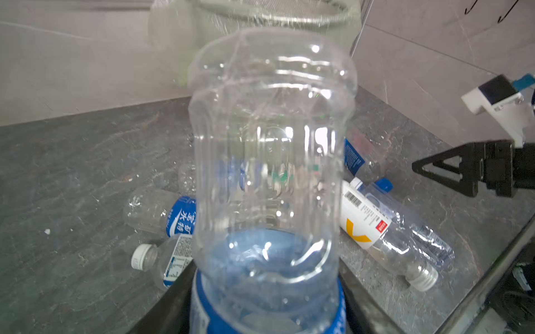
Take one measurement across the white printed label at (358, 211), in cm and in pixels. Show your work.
Real span: about 6.4 cm
Edge pixels: (343, 229), (369, 200)
Apparent span = sqrt((369 - 343)^2 + (229 - 200)^2) = 39 px
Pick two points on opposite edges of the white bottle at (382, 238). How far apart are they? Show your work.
Real span: about 6.2 cm
Edge pixels: (370, 255), (395, 224)
Apparent span = sqrt((395 - 370)^2 + (255 - 224)^2) = 40 px
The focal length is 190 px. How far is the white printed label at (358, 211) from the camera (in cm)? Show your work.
Distance from the camera = focal length * real span / apparent span = 190 * 6.4 / 39 = 31.2 cm
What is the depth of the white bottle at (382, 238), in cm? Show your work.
Distance from the camera = focal length * real span / apparent span = 190 * 6.2 / 40 = 29.4 cm
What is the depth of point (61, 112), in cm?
49.6
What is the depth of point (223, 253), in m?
0.064
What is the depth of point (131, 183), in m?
0.375
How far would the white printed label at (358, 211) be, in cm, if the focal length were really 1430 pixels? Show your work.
Distance from the camera = focal length * real span / apparent span = 1430 * 6.4 / 39 = 234.7 cm
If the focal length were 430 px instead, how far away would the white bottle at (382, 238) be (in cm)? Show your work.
Distance from the camera = focal length * real span / apparent span = 430 * 6.2 / 40 = 66.7 cm
